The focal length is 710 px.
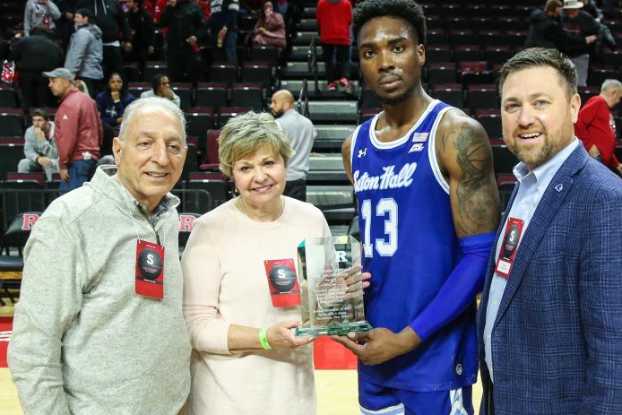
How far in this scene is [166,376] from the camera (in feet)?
6.70

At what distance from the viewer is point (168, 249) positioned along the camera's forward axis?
2089 mm

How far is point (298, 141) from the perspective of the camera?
23.4 feet

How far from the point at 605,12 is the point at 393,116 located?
1342 centimetres

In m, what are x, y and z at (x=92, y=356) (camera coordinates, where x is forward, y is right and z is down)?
(1.93, -0.58, 0.40)

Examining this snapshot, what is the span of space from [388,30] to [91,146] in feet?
18.4

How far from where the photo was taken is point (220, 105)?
31.9ft

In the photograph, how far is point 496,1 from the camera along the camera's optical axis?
14.1m

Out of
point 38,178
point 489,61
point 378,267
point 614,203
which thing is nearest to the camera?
point 614,203

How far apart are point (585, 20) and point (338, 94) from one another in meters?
3.70

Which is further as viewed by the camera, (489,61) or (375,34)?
(489,61)

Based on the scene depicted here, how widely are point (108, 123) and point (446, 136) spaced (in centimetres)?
749

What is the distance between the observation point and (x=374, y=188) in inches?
91.2

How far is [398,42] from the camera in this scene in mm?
2279

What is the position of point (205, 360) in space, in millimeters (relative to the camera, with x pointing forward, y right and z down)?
(2163, -318, 463)

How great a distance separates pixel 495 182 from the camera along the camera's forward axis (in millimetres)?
2192

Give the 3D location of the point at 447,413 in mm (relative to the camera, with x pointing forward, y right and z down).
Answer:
(2229, 433, 653)

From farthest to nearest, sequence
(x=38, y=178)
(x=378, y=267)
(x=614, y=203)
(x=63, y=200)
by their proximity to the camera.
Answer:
(x=38, y=178) → (x=378, y=267) → (x=63, y=200) → (x=614, y=203)

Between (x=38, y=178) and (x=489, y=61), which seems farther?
(x=489, y=61)

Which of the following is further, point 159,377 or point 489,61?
point 489,61

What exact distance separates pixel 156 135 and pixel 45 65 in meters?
7.95

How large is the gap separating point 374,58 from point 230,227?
711 mm

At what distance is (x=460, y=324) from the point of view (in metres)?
2.25
